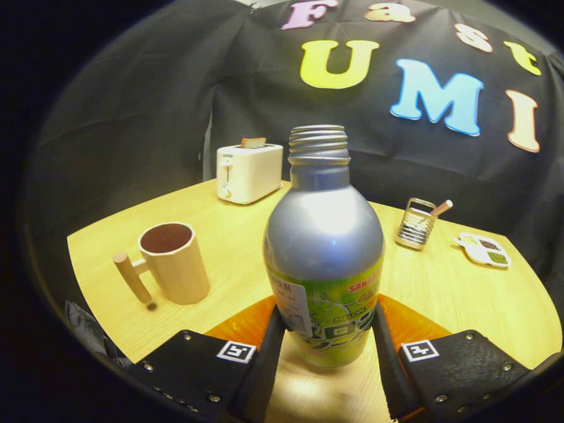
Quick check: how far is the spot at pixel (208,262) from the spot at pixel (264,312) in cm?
26.2
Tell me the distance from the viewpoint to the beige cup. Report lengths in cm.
21.1
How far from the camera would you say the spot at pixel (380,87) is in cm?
52.5
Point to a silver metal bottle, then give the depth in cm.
(323,231), 7.8 centimeters
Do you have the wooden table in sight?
Yes
